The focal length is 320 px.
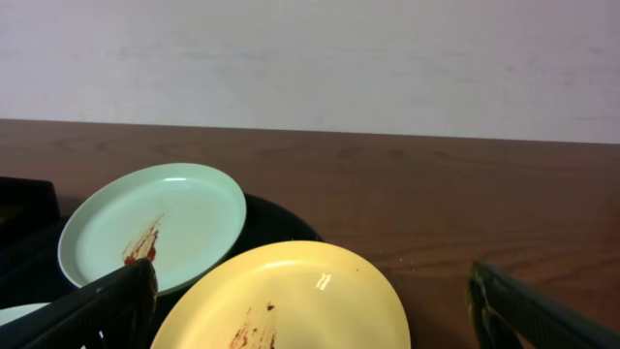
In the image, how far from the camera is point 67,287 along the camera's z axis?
284mm

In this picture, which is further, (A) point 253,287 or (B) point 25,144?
(B) point 25,144

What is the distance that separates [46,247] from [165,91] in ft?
1.14

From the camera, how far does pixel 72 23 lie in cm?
53.5

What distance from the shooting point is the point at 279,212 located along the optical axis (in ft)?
1.20

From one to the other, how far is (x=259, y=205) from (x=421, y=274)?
19.5cm

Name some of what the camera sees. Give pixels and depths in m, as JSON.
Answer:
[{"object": "back mint plate", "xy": [154, 223], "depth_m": 0.337}, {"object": "yellow plate", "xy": [301, 290], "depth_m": 0.257}]

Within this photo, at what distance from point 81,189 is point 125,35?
286mm

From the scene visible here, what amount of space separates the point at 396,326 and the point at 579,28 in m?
0.56

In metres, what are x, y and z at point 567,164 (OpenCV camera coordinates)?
(0.403, -0.014, 0.482)

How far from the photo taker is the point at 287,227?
1.142 ft

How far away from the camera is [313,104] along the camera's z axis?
1.906ft

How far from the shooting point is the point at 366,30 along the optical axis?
0.51 metres

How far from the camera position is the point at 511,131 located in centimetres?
57.7

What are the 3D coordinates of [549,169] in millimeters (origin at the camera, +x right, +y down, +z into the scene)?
(367, -6, 471)

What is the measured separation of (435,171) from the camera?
1.529 ft

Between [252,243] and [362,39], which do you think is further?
[362,39]
